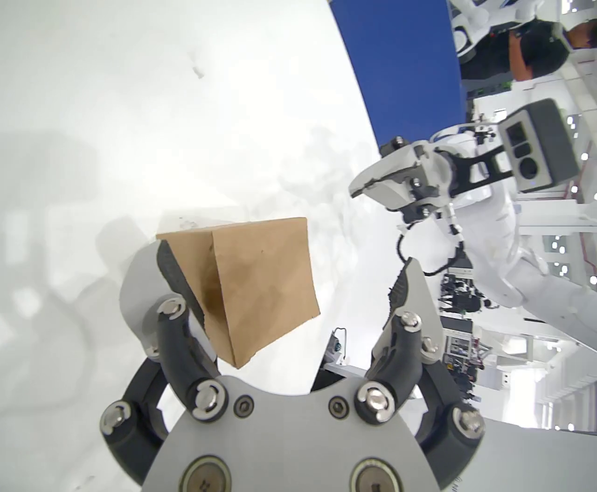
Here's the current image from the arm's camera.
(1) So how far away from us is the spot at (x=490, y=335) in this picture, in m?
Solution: Its depth is about 5.370 metres.
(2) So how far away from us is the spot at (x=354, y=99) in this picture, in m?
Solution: Its depth is about 0.380 metres.
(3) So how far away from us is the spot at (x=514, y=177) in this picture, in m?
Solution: Its depth is about 0.177 metres.
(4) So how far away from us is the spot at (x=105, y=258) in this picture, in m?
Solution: Its depth is about 0.141 metres.
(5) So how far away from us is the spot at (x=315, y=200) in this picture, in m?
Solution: Its depth is about 0.312 metres.
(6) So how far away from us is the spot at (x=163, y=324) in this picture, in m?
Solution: Its depth is about 0.070 metres.
